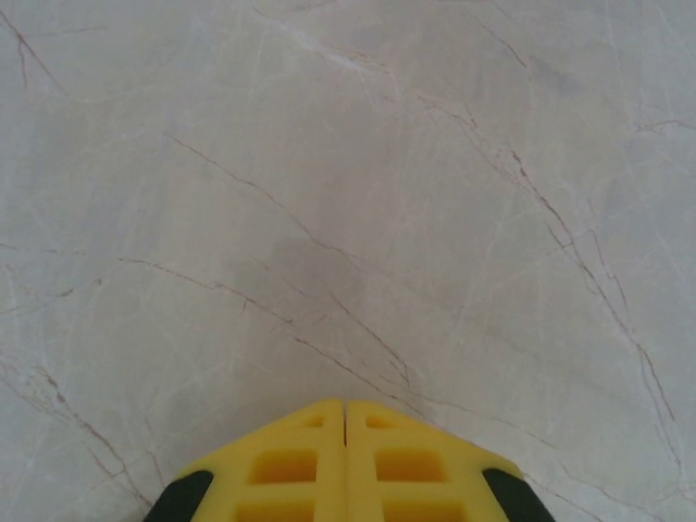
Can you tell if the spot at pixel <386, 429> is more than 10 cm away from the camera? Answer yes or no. No
